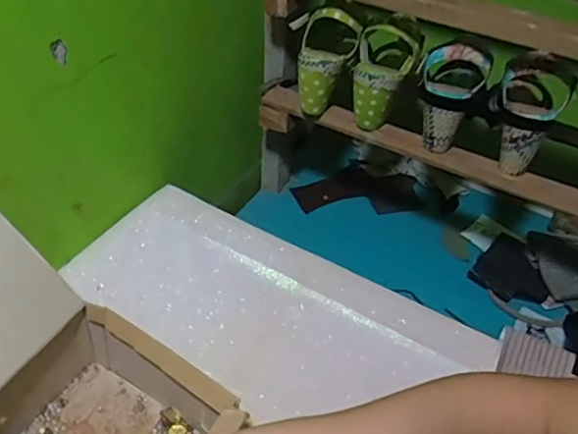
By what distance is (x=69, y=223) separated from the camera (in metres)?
0.700

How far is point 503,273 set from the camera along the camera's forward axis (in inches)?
34.67

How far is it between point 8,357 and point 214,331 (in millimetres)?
239

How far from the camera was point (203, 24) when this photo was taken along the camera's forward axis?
819 mm

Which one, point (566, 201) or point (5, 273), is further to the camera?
point (566, 201)

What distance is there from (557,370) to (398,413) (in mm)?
391

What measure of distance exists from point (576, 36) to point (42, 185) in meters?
0.586

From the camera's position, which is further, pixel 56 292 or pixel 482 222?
pixel 482 222

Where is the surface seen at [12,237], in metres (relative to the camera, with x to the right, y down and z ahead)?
(-0.260, 0.019, 0.524)

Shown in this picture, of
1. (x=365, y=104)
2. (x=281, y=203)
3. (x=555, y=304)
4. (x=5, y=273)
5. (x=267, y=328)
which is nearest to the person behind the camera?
(x=5, y=273)

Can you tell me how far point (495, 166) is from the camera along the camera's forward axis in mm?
726

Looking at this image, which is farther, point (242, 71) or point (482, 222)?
point (482, 222)

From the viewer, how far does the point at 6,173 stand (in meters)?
0.582

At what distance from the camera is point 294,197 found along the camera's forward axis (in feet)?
3.346

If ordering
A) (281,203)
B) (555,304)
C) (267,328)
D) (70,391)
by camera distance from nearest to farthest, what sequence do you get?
1. (70,391)
2. (267,328)
3. (555,304)
4. (281,203)

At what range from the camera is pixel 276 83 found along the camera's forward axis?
0.879 meters

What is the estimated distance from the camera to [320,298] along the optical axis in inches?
27.66

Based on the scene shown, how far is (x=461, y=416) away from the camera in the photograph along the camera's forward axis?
33.1 cm

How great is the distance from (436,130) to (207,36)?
0.369 m

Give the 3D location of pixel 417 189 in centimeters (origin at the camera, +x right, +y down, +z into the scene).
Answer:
(24.3, -5.1, 107.7)

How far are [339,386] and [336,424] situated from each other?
0.317 m

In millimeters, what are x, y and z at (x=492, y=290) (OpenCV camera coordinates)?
(314, 113, 883)

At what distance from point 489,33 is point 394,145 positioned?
7.52 inches
